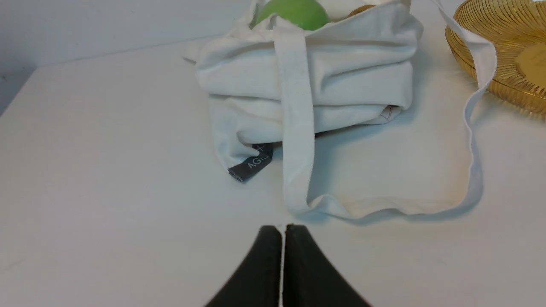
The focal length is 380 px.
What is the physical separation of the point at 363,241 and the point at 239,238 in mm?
92

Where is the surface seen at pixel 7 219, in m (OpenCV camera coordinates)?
(-0.236, 0.054, 0.342)

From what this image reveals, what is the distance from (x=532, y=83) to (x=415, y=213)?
0.648 ft

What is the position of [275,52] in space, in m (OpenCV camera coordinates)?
(0.000, -0.080, 0.292)

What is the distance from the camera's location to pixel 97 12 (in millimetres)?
526

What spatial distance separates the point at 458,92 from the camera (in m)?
0.392

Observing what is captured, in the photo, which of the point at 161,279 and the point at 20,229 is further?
the point at 20,229

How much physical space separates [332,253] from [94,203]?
0.214m

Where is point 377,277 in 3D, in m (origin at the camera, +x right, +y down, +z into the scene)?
(0.068, 0.078, 0.254)

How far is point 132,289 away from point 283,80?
7.30 inches

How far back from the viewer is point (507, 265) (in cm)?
24.8

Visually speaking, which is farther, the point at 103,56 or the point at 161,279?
the point at 103,56

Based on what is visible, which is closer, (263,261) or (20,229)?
(263,261)

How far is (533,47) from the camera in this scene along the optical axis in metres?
0.409

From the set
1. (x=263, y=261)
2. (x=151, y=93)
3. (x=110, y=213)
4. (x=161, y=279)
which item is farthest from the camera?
(x=151, y=93)

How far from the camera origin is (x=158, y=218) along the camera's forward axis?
0.319 m

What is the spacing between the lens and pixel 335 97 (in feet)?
1.006

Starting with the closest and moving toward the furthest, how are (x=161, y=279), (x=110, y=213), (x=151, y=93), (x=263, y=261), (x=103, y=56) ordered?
(x=263, y=261) → (x=161, y=279) → (x=110, y=213) → (x=151, y=93) → (x=103, y=56)

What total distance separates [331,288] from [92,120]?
43.3 centimetres

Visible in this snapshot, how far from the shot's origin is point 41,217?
13.31 inches

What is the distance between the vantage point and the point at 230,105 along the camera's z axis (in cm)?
31.4

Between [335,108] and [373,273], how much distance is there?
0.425 feet

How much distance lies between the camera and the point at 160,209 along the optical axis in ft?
1.069
